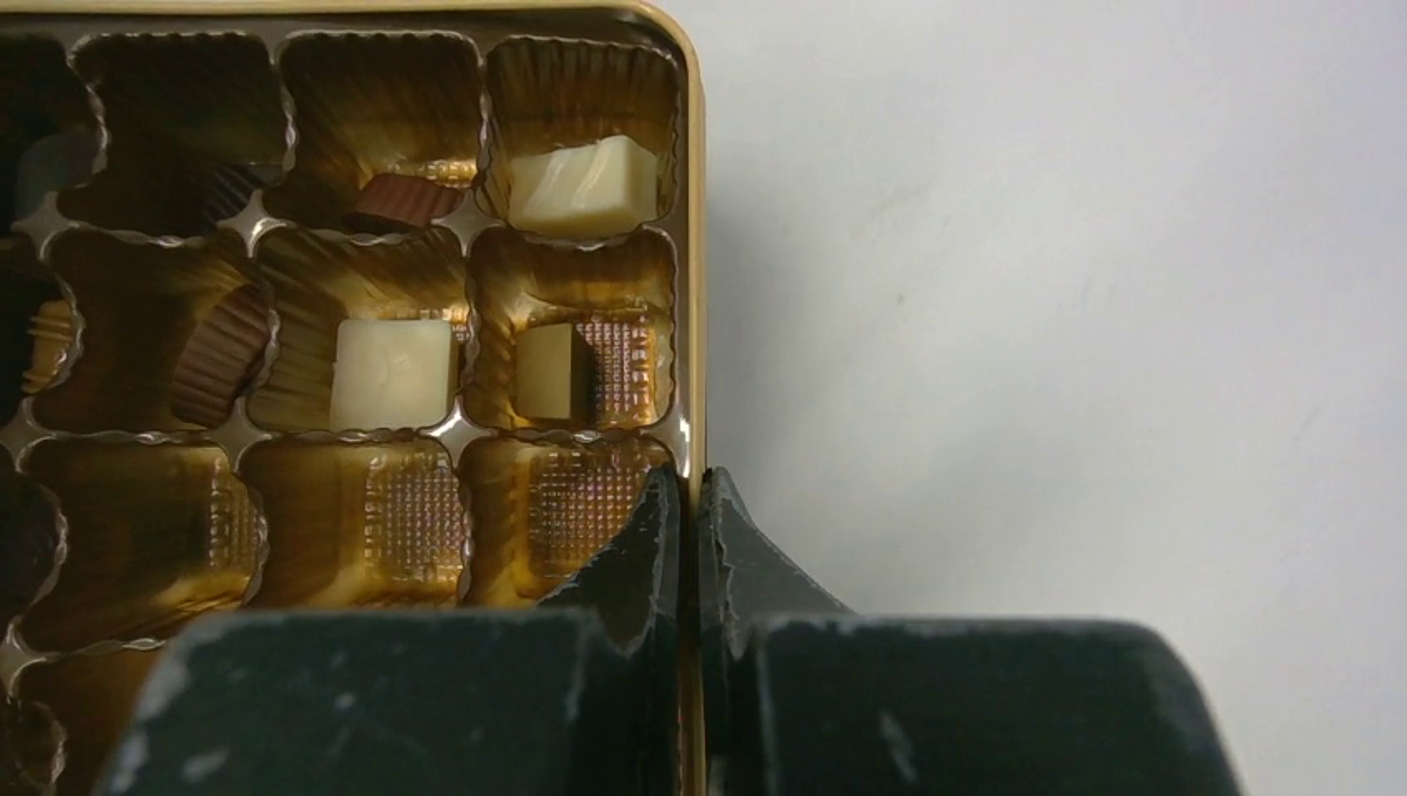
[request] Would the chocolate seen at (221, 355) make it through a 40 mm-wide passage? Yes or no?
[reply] yes
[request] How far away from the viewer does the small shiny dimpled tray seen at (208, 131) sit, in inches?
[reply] 6.7 in
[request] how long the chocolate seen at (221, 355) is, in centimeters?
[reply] 3.4 cm
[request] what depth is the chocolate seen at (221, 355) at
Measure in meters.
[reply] 0.169 m
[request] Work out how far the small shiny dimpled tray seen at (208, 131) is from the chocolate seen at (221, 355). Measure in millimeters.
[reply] 54 mm
